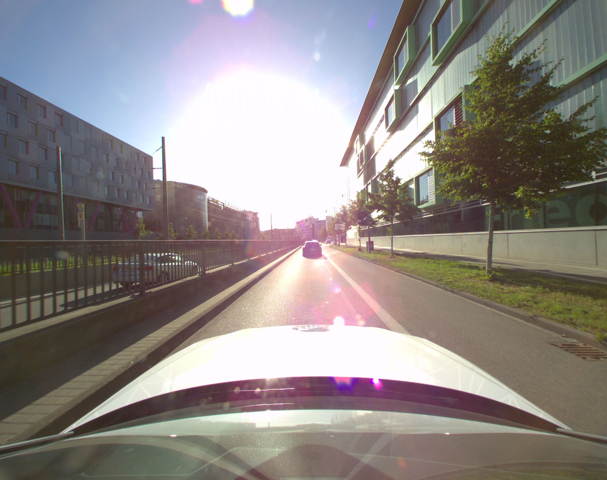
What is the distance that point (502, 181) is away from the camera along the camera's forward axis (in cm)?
699

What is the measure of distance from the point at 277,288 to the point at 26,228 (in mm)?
54848

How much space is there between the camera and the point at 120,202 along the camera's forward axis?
56240 mm

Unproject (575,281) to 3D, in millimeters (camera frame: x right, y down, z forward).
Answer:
(7550, 1203, 6415)

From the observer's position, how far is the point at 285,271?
36.7ft

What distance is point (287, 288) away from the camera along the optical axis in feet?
24.1

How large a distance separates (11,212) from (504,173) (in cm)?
6038

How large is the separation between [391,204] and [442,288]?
9997 millimetres

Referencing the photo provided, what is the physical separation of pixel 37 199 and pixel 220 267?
54.5 metres

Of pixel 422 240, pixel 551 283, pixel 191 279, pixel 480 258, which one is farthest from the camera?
pixel 422 240

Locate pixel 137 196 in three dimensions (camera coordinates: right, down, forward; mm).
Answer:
(-46265, -11134, 61659)

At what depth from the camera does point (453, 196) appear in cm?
860

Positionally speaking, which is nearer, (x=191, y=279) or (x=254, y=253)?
(x=191, y=279)

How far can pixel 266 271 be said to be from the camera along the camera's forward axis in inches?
414

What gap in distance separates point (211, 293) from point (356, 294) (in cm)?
395

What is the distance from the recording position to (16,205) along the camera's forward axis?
37.1 meters

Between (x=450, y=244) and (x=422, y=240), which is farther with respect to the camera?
(x=422, y=240)

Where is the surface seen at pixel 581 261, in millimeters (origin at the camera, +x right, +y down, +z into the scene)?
(10917, 895, 9067)

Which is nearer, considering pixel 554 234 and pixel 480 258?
pixel 554 234

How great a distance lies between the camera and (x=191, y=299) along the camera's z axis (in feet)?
18.0

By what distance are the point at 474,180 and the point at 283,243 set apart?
20.7 m

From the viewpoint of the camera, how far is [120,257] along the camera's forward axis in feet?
12.4

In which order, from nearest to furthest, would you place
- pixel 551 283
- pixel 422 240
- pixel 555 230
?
pixel 551 283
pixel 555 230
pixel 422 240
